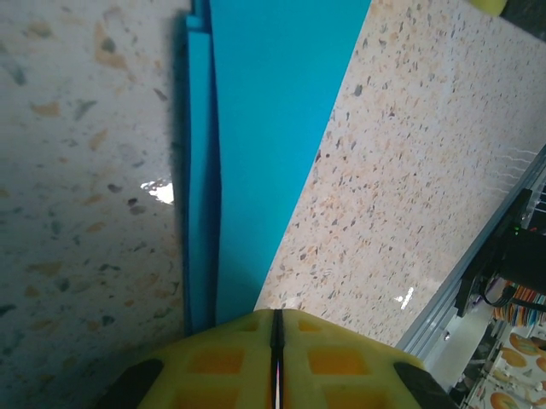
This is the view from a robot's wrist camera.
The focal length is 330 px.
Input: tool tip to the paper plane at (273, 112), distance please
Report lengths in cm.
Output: 5.8
